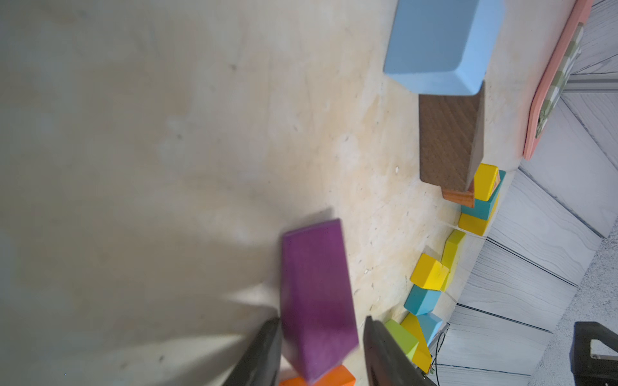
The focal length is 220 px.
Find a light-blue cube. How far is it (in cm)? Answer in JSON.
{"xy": [445, 32], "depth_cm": 7.5}
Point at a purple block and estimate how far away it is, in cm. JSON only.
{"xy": [318, 320], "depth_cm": 8.5}
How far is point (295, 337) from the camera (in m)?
0.08
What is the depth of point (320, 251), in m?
0.09
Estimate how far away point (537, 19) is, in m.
0.22
